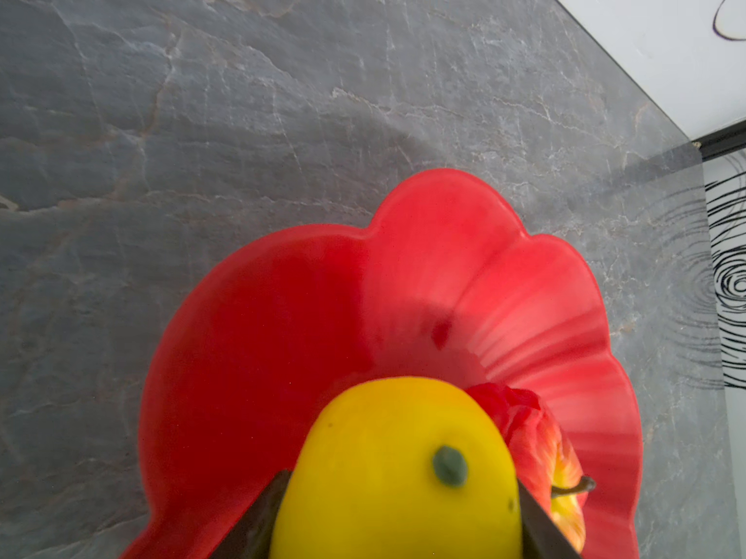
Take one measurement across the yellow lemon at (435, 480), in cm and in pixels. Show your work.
True size ≈ 5.0 cm
Edge pixels: (290, 480), (516, 480)
Size in pixels = 516 − 290 = 226 px
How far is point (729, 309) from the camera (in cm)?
50.7
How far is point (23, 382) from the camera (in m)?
0.097
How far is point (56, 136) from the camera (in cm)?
10.6
